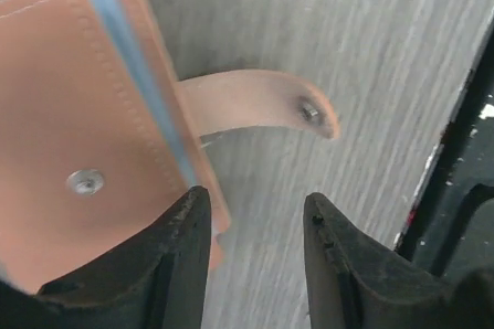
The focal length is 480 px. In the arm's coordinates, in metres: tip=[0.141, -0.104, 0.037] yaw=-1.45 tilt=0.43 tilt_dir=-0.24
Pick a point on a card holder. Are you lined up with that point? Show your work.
Card holder: at (27, 97)
Going straight down, the gripper lands at: (242, 153)
Gap right in the image ≈ -0.061 m
Gap up in the image ≈ 0.038 m
Image right, in the arm's axes = (cos(yaw), sin(yaw)) = (cos(-1.45), sin(-1.45)) = (0.121, -0.993)
Image up, in the arm's axes = (-sin(yaw), cos(yaw)) = (0.993, 0.121)
Move = gap right × image right + gap up × image up = -0.061 × (0.121, -0.993) + 0.038 × (0.993, 0.121) = (0.030, 0.065) m
Goal = tip + move = (0.141, -0.104) + (0.030, 0.065) = (0.171, -0.039) m
Distance to move = √(0.030² + 0.065²) = 0.072 m
Lined up (within 0.02 m)? 0.072 ≥ 0.02, so no
